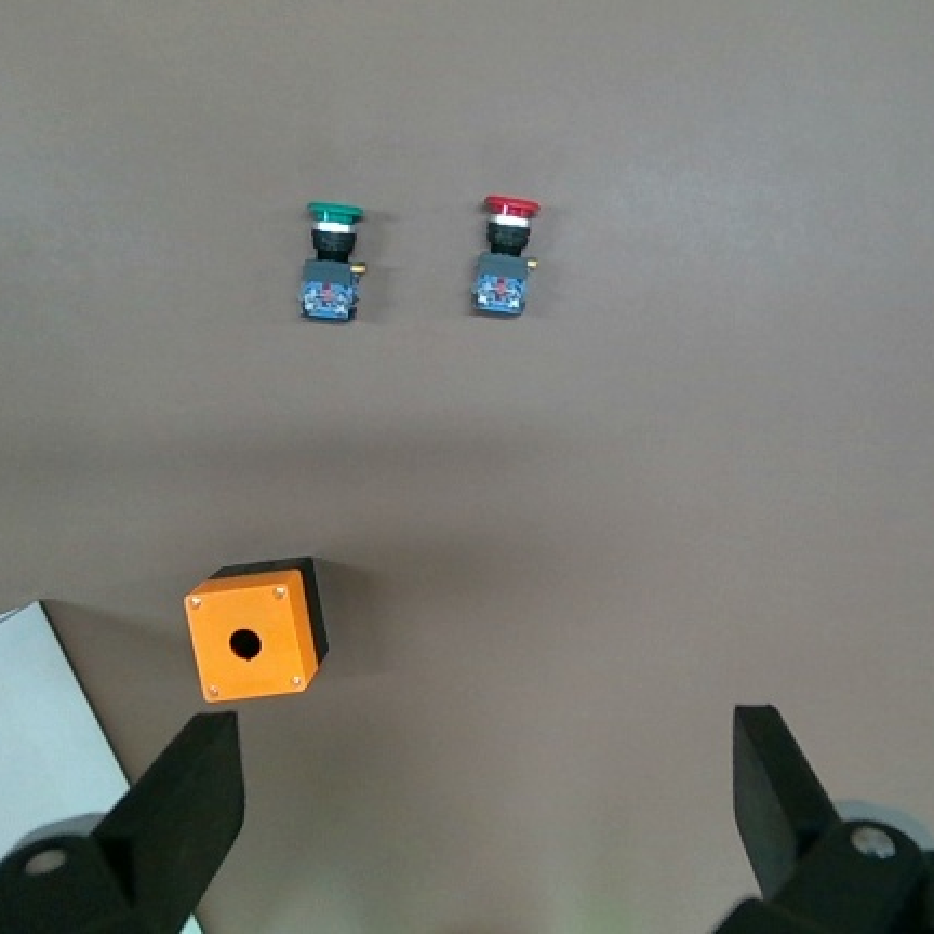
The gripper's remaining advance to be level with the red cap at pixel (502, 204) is 42 centimeters.
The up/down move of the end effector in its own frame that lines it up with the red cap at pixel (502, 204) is 16 centimeters up.
